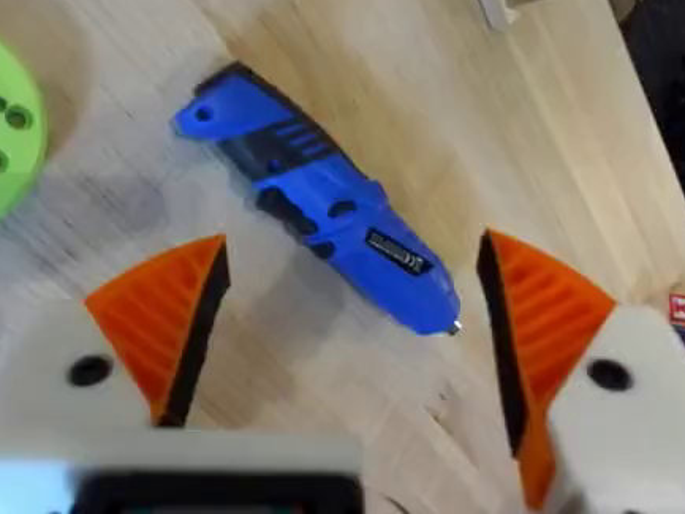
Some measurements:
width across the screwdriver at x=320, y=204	2 in
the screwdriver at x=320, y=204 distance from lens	11 in
